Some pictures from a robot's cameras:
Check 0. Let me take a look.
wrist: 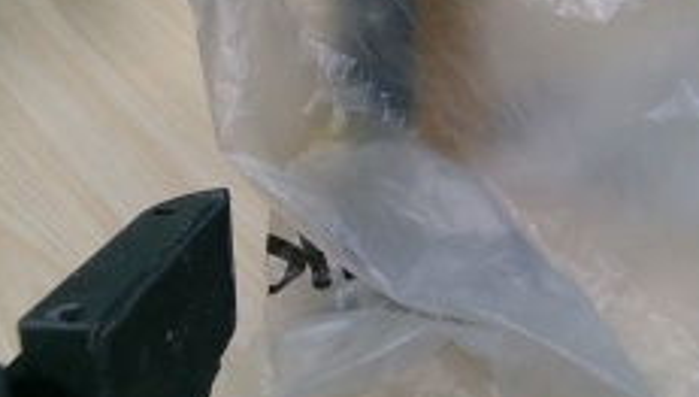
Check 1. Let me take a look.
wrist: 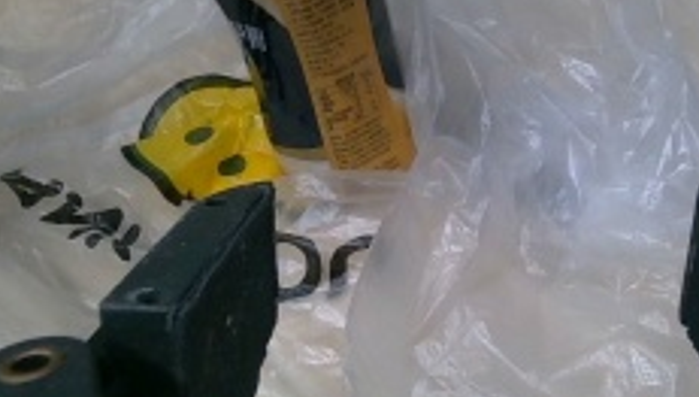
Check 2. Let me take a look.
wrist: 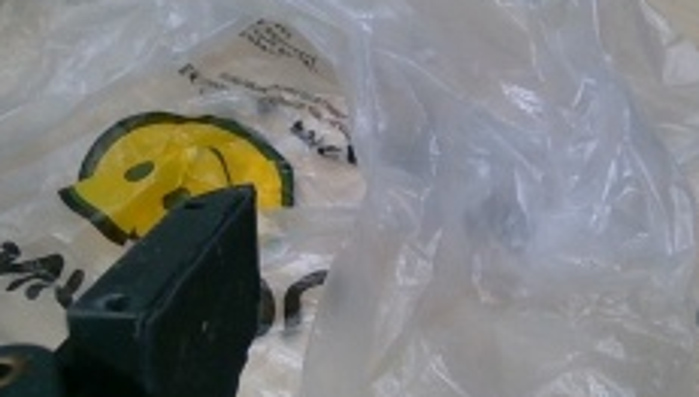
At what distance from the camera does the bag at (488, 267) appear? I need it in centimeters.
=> approximately 20.4 centimetres
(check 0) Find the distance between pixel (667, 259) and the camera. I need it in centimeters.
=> approximately 19.5 centimetres
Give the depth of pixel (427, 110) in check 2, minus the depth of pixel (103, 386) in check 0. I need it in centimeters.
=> 15.6 centimetres
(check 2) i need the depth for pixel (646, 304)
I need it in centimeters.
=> approximately 18.7 centimetres
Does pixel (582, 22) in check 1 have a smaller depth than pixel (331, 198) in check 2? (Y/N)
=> Y
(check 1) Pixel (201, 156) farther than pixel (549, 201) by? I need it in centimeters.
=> approximately 6.2 centimetres
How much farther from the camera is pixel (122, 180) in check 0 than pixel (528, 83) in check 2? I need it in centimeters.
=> 4.0 centimetres
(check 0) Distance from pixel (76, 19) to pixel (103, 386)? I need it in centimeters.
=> approximately 31.7 centimetres
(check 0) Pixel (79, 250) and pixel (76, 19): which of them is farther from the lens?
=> pixel (76, 19)
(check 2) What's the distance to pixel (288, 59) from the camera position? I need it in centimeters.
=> approximately 31.8 centimetres
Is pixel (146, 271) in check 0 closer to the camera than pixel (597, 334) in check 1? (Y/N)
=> Y
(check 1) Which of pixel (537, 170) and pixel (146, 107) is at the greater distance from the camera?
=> pixel (146, 107)
